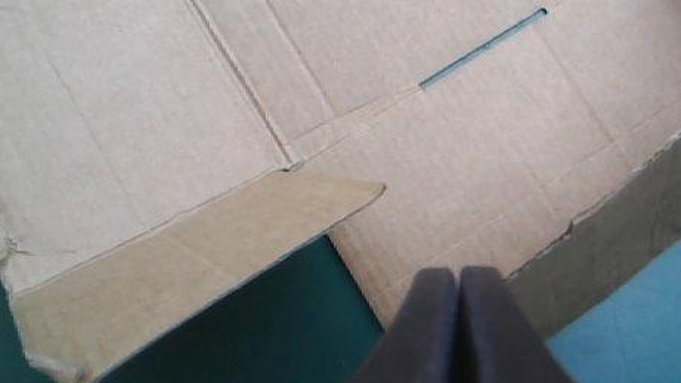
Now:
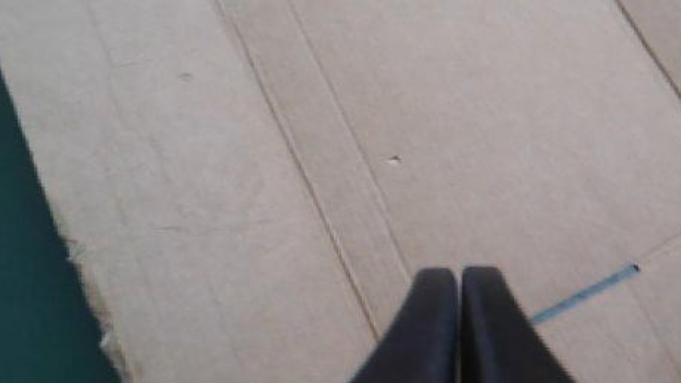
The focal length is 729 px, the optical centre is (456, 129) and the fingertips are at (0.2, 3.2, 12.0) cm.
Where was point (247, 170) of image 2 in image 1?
out of view
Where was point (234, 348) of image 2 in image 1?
[92, 132]
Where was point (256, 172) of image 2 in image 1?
out of view
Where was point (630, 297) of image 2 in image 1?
[537, 42]
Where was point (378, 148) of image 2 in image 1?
out of view
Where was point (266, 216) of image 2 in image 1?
out of view
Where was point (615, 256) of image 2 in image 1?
[521, 1]
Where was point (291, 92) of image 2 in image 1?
out of view
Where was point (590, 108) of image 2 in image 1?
out of view
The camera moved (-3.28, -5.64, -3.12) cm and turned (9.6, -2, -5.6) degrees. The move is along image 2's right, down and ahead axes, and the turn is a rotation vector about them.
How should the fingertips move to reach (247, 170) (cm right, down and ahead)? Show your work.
Same point in image 1: out of view, so can't triangulate
Depth ≈ 33.4 cm
Right of the camera = (x − centre x) × depth ÷ focal length = (247 − 456) × 33.4 ÷ 729 = -9.6 cm
Down from the camera = (y − centre y) × depth ÷ focal length = (170 − 129) × 33.4 ÷ 729 = 1.9 cm
From the fingertips = (right, down, depth) − fingertips = (-9.6, 1.9, 33.4) − (0.2, 3.2, 12.0) = (-9.8, -1.3, 21.4) cm
Would the fingertips close on that exact spot? no
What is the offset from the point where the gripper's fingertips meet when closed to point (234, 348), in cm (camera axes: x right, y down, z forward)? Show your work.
Same point in image 1: (92, 132)
Lens distortion: small
Corrected for the turn = (92, 132) rotated by (-9.6, 2, 5.6) degrees = (115, 220)
Parallax in y = 220 − 348 = -128 px
Pixels from centre = 220 − 129 = 91 px
Depth = (focal length × move down − pixels from centre × move ahead) ÷ parallax = (729 × (-5.64) − 91 × (-3.12)) ÷ (-128) = (-4111.56 − (-283.92)) ÷ (-128) = -3827.64 ÷ (-128) = 29.9 cm
Right of the camera = (x − centre x) × depth ÷ focal length = (234 − 456) × 29.9 ÷ 729 = -9.1 cm
Down from the camera = (y − centre y) × depth ÷ focal length = (348 − 129) × 29.9 ÷ 729 = 9.0 cm
From the fingertips = (right, down, depth) − fingertips = (-9.1, 9.0, 29.9) − (0.2, 3.2, 12.0) = (-9.3, 5.8, 17.9) cm
Would the fingertips close on that exact spot? no
